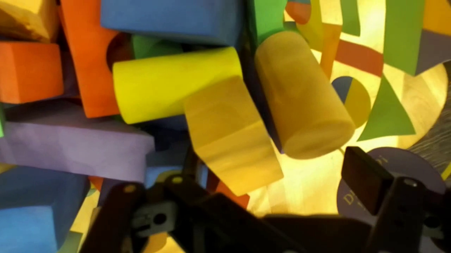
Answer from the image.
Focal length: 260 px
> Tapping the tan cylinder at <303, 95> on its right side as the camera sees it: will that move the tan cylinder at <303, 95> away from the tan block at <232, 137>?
no
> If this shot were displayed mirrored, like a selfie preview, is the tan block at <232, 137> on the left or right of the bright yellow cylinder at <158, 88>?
left
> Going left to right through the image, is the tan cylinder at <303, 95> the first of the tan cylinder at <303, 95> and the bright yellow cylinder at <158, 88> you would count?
no
